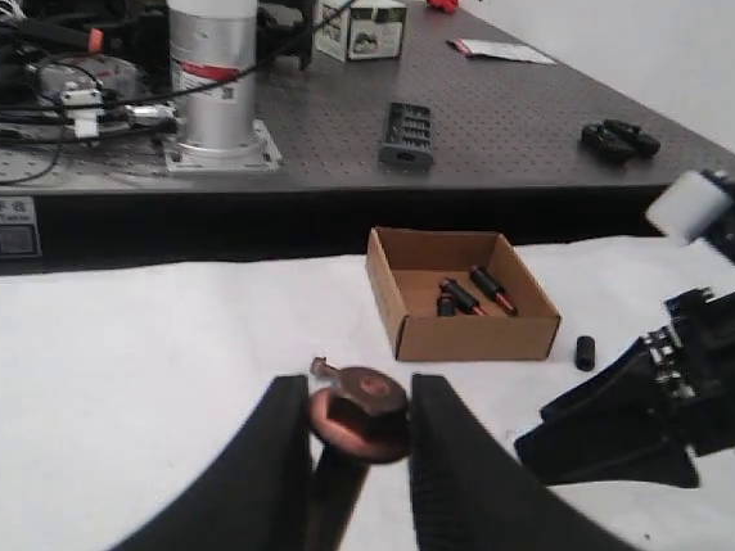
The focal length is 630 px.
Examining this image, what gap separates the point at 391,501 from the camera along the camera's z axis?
0.452 m

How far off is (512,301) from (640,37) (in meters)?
0.800

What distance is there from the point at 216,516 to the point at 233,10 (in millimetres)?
671

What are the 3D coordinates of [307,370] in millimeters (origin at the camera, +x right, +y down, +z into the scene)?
(-51, 82, 547)

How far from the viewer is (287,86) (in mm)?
999

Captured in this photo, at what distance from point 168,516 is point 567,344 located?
1.969 feet

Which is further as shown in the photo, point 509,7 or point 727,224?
point 509,7

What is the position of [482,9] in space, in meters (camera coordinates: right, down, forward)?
(0.314, -0.728, 1.722)

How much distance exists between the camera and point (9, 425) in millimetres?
458

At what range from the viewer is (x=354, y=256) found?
0.711m

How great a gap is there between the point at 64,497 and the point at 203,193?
346 millimetres

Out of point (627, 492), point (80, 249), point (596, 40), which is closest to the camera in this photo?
point (627, 492)

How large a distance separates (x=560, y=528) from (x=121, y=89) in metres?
0.763

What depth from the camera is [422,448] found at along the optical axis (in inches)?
3.99

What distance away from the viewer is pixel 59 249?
0.667 metres

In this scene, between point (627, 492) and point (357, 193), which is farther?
point (357, 193)

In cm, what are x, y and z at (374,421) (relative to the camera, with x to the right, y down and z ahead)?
(0.1, 2.5, 10.9)

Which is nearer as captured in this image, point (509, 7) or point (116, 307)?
point (116, 307)

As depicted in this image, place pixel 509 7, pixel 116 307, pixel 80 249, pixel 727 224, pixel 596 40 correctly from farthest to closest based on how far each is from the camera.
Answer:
pixel 509 7
pixel 596 40
pixel 80 249
pixel 116 307
pixel 727 224

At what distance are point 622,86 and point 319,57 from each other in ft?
1.961

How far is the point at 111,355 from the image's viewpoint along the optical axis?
529 millimetres

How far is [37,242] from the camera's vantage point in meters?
0.656

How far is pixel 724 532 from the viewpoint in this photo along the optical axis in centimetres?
47.1
